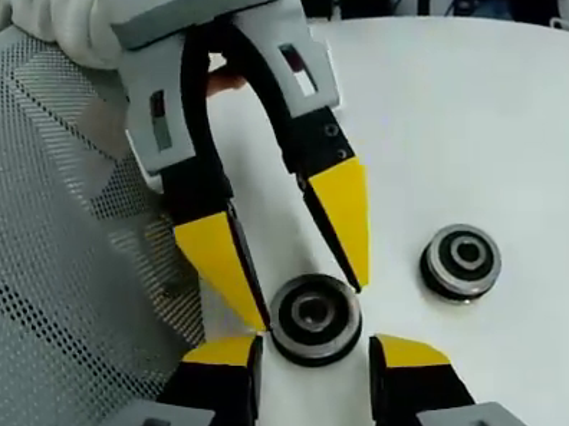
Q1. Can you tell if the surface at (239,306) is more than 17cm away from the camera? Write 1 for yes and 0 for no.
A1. 0

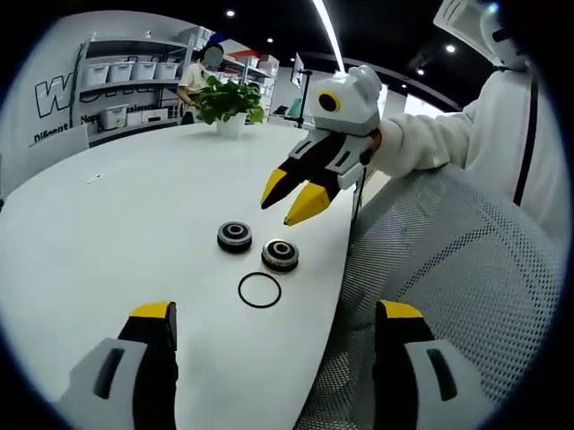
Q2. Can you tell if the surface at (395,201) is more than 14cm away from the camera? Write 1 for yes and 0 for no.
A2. 1

